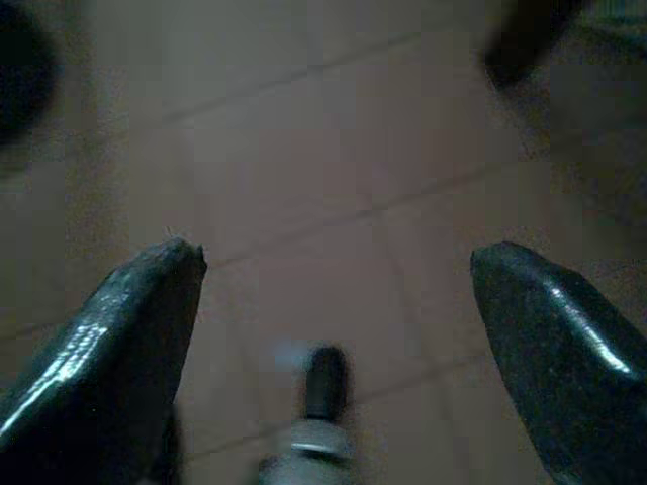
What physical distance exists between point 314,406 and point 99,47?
799mm

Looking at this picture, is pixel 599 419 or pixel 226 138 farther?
pixel 226 138

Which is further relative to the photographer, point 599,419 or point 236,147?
point 236,147

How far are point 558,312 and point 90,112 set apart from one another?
3.054 ft

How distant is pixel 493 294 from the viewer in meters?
0.090

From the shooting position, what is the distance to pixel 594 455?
0.199ft

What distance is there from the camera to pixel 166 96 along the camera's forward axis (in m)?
0.788

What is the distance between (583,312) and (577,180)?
2.760 ft

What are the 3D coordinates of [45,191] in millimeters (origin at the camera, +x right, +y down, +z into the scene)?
(-552, -91, 797)

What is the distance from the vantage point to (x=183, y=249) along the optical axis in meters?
0.089

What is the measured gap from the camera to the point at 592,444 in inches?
2.40

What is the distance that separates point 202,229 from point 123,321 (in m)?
0.688

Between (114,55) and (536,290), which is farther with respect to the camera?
(114,55)

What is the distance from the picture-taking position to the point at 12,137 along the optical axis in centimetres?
82.0

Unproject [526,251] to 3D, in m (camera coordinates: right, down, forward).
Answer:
(0.042, 0.003, 0.085)

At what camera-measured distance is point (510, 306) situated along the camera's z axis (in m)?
0.082

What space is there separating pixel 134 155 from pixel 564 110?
0.836 meters

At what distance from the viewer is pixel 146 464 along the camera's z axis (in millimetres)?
71

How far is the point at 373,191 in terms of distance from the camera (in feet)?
2.300

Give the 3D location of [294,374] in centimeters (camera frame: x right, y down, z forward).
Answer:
(-4.8, 21.4, 63.4)

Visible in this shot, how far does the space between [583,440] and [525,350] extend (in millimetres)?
17
